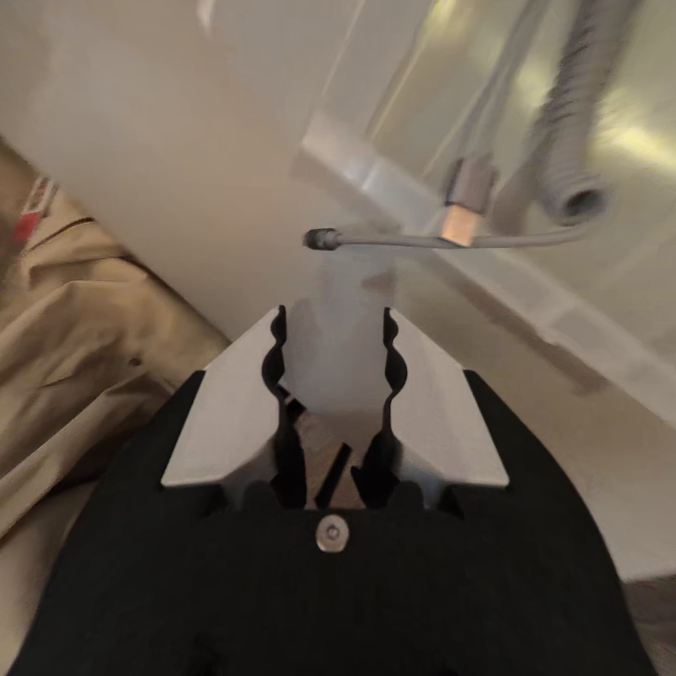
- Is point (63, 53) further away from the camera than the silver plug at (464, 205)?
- Yes
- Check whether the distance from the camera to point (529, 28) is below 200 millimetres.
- Yes
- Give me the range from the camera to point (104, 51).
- 192 millimetres
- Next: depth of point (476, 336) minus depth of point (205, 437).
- 102 millimetres
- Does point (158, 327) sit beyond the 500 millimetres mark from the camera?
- No
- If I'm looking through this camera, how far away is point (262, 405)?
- 79 millimetres
